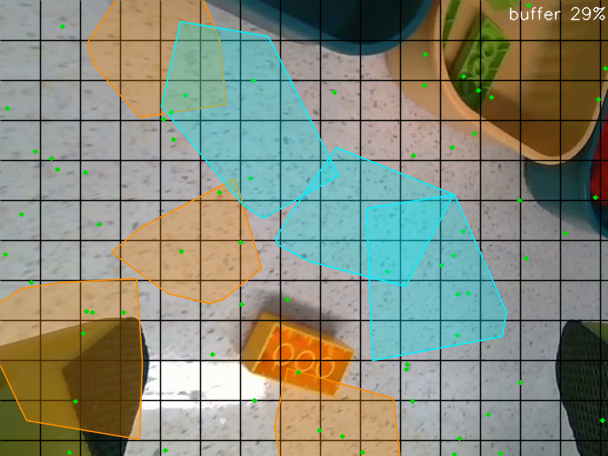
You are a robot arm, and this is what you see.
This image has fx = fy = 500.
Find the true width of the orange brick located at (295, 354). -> 3.4 centimetres
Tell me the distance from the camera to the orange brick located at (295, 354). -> 29.7 centimetres
